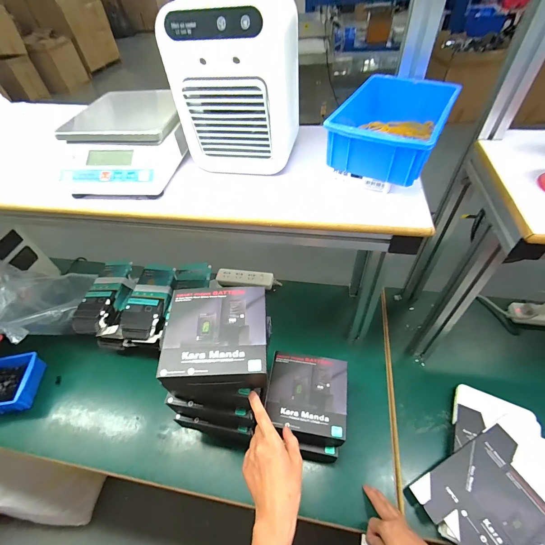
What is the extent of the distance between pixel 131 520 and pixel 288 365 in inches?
40.41

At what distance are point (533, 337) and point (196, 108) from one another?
972mm

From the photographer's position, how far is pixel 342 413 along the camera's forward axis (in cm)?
57.0

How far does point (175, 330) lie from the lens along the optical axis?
46.9 cm

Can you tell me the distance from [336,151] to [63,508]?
4.949 feet

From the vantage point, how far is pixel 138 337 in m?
0.71

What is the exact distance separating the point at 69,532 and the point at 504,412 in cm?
149.0

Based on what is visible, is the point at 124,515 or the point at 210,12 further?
the point at 124,515

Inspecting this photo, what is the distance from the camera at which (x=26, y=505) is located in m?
1.02

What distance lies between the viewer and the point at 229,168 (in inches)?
19.04

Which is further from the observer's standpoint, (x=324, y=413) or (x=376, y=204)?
(x=324, y=413)

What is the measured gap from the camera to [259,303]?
0.50m

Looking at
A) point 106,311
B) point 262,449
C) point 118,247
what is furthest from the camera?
point 118,247

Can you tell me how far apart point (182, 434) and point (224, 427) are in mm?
186

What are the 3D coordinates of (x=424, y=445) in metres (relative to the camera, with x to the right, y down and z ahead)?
(0.332, 0.378, 0.639)

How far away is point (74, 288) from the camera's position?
36.50 inches

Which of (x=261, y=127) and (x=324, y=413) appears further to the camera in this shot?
(x=324, y=413)

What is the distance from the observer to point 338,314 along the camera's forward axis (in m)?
0.86

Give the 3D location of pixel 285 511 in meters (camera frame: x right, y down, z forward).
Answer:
(0.016, 0.296, 0.363)

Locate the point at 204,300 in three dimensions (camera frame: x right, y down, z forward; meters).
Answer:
(-0.117, 0.048, 0.501)

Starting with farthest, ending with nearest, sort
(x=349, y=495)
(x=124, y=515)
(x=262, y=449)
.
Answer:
1. (x=124, y=515)
2. (x=349, y=495)
3. (x=262, y=449)

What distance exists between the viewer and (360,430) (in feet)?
2.25

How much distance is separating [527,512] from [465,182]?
61.7cm
